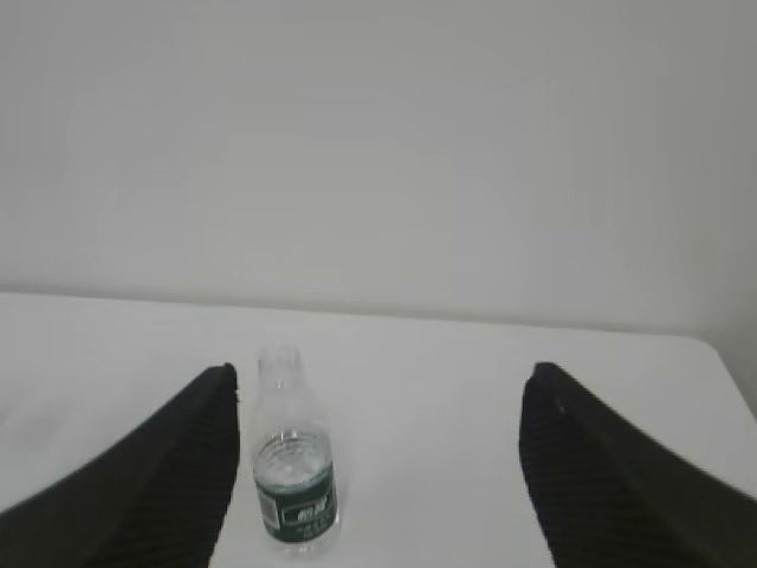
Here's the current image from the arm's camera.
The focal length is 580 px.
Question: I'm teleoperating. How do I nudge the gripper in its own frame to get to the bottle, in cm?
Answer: Left: 5.5 centimeters, down: 22.2 centimeters and forward: 21.5 centimeters.

